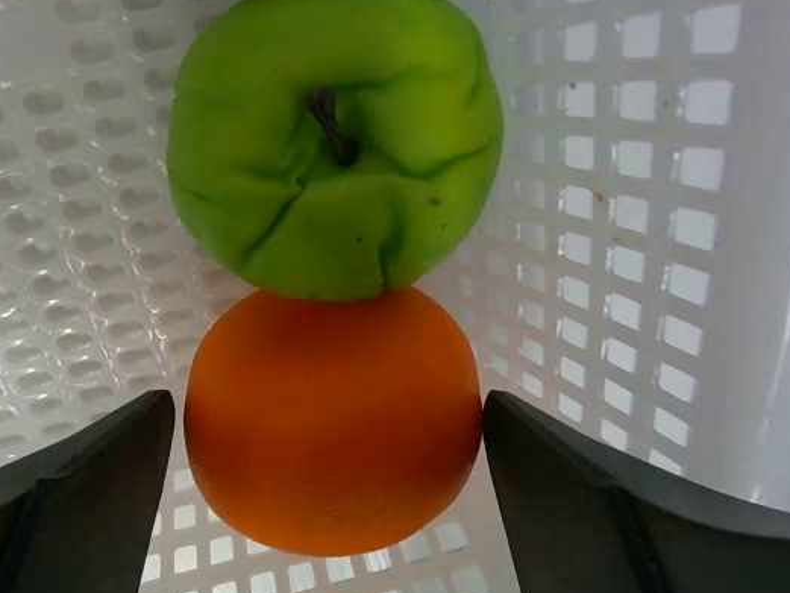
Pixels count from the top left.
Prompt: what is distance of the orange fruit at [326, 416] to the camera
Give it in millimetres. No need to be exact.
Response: 120

